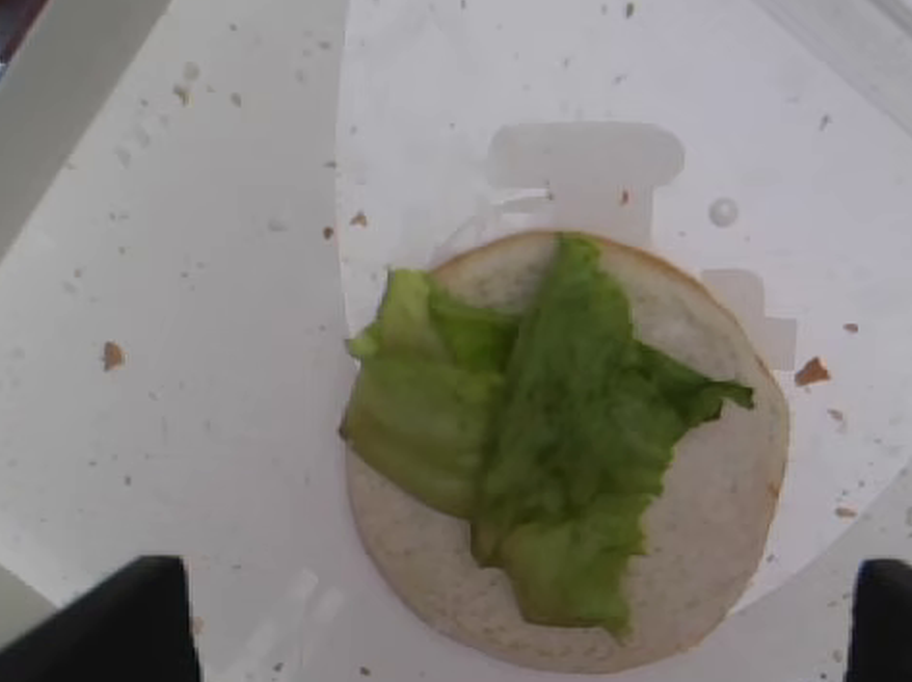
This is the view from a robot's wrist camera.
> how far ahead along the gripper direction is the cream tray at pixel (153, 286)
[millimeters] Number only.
104
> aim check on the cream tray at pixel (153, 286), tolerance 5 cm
No.
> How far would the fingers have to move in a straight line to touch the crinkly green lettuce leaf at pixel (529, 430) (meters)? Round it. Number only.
0.07
